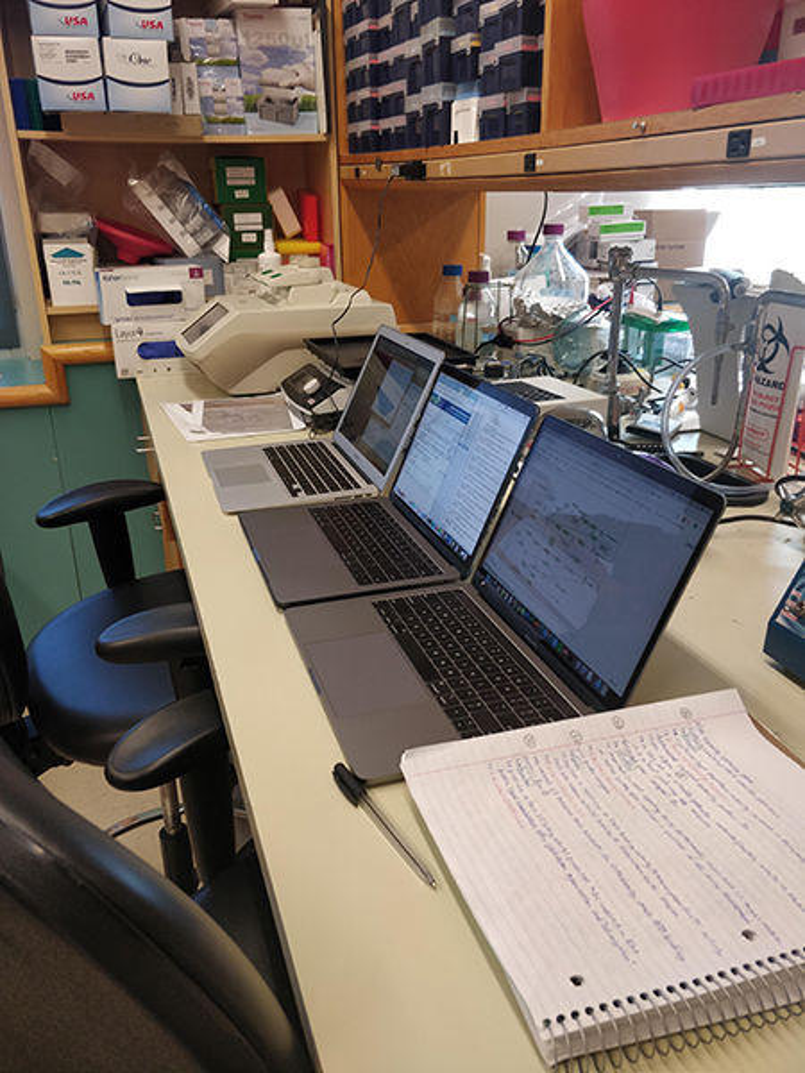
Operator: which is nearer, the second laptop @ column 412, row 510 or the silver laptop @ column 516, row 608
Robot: The silver laptop.
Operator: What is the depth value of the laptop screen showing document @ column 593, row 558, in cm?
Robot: 92.1 centimeters.
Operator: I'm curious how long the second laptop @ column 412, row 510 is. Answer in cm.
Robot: 31.3 centimeters.
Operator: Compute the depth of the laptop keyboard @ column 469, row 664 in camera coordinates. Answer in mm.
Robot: 951 millimeters.
